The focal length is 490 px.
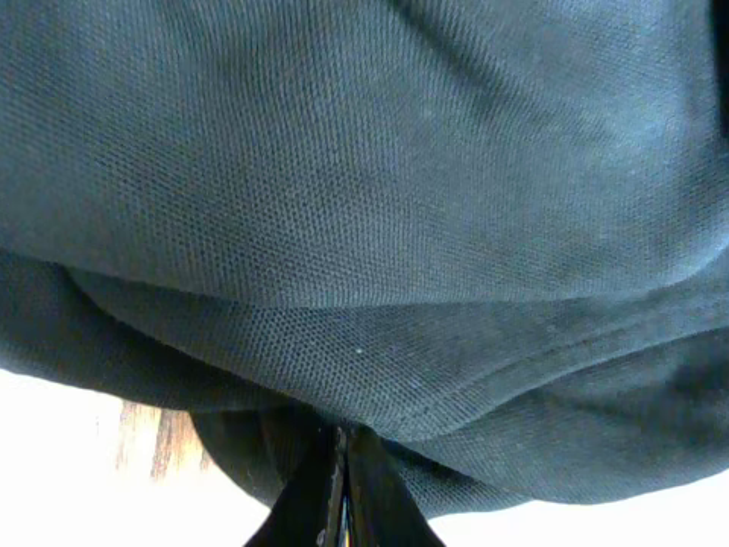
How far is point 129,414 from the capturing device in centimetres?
10.4

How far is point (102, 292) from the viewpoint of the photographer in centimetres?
8.7

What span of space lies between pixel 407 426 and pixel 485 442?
0.022m

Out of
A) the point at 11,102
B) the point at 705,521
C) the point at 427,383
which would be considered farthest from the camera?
the point at 705,521

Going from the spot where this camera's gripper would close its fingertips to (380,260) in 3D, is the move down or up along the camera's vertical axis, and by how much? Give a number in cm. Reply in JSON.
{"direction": "up", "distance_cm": 3.7}

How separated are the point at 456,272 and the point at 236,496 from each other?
0.242 ft

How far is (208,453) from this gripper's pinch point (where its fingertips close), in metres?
0.032

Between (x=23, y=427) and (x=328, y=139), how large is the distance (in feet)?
0.285

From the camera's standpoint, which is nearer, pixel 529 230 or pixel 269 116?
pixel 269 116

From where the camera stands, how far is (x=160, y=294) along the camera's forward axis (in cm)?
8.5

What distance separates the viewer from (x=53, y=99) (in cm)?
7.0

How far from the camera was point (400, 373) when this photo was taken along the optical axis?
0.092 m

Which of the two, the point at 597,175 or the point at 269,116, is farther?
the point at 597,175

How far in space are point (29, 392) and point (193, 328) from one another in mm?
43

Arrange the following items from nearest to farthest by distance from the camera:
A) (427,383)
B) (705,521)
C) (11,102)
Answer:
(11,102), (427,383), (705,521)

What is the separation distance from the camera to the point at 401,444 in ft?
0.344

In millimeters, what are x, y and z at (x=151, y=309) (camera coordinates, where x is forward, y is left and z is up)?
(86, 38, -6)

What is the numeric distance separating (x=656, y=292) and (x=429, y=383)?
5.9 centimetres

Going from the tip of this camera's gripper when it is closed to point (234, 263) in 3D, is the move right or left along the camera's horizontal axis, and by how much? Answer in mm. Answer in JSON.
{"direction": "left", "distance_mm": 17}

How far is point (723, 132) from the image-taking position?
0.339 feet

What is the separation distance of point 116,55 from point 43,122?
1.5 cm

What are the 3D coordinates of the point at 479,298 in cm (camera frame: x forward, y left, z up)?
(9.8, -2.2, -0.5)

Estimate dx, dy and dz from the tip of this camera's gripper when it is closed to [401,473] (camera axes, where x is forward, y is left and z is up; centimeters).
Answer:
(1.2, -1.2, -0.9)

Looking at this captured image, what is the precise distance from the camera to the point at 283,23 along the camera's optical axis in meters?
0.073

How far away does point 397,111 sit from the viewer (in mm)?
81

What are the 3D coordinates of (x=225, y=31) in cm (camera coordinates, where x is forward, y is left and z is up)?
(7.3, 2.1, 3.6)
